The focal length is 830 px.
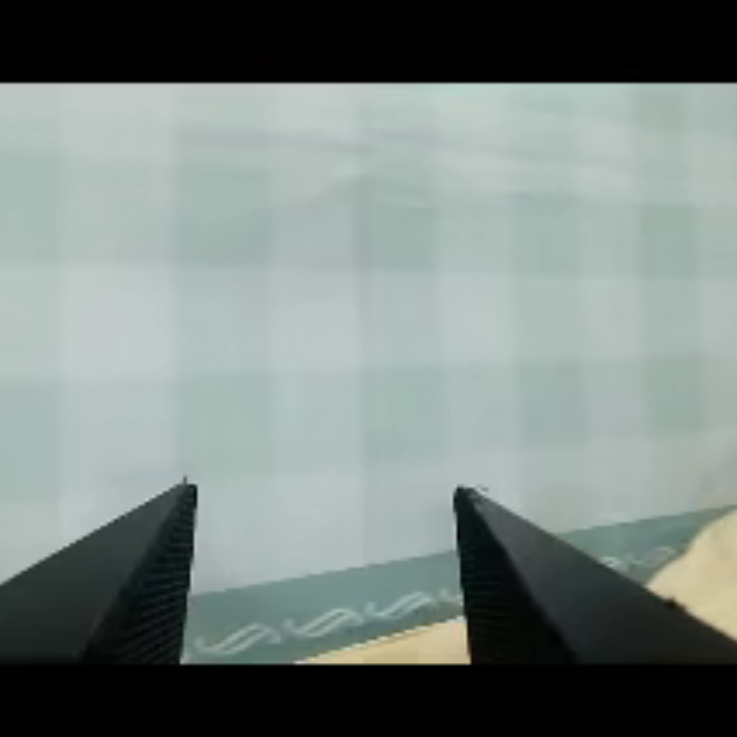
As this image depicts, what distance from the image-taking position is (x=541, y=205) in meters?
0.372

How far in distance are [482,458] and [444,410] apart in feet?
0.089

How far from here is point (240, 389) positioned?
30.1 centimetres

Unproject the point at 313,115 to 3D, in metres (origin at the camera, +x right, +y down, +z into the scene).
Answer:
(-0.021, -0.098, 0.324)

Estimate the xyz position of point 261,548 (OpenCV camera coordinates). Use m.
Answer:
(-0.039, 0.065, 0.299)

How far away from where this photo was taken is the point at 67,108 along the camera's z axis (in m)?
0.281

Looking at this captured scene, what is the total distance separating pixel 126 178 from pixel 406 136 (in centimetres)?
11.7

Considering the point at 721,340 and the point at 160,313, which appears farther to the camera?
the point at 721,340

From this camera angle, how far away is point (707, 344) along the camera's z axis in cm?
41.3

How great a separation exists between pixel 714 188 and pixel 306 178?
22.3 cm

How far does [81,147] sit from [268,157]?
0.068m

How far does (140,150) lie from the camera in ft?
0.956

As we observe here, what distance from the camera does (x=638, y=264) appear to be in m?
0.396

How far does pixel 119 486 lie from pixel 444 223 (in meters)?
0.168

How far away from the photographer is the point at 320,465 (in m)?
0.313

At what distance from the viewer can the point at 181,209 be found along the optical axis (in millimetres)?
297

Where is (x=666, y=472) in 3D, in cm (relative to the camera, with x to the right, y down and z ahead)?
(13.9, 4.9, 39.4)

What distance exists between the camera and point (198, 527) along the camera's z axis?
0.289m

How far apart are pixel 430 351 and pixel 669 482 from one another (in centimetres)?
14.1

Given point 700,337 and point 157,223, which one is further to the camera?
point 700,337
